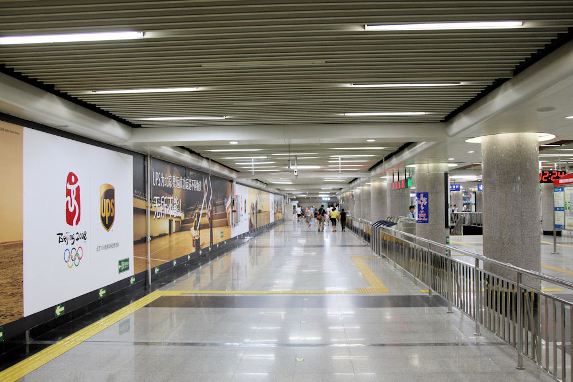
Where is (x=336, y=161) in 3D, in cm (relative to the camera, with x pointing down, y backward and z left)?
(-100, -1294, -169)

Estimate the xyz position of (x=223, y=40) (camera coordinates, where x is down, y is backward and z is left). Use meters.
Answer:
(-1.29, -3.29, 0.54)

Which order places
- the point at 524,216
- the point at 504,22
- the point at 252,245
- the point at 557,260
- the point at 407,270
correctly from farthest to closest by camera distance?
1. the point at 252,245
2. the point at 557,260
3. the point at 407,270
4. the point at 524,216
5. the point at 504,22

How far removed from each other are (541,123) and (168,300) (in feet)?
20.9

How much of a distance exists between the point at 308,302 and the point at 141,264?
3.89 m

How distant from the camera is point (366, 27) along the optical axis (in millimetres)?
3064

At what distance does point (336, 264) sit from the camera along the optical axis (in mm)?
9891

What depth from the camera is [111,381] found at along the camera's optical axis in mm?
3504

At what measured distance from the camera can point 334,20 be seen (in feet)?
9.71

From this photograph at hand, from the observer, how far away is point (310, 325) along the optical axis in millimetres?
4980

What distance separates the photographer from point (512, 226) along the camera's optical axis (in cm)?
609

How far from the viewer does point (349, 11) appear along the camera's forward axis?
2.84 metres

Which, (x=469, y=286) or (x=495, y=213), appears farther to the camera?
(x=495, y=213)

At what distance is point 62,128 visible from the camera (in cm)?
538

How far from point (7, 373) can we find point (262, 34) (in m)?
4.00

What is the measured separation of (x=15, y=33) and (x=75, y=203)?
3209 millimetres

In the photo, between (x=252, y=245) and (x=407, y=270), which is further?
(x=252, y=245)

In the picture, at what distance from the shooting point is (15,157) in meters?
4.58

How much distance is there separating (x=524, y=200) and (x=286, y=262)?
239 inches

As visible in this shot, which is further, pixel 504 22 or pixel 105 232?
pixel 105 232

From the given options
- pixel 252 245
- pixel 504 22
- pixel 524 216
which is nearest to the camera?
pixel 504 22

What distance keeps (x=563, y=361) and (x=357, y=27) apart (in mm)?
3084

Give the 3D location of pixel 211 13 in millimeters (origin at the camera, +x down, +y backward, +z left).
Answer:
(-1322, -2859, 561)
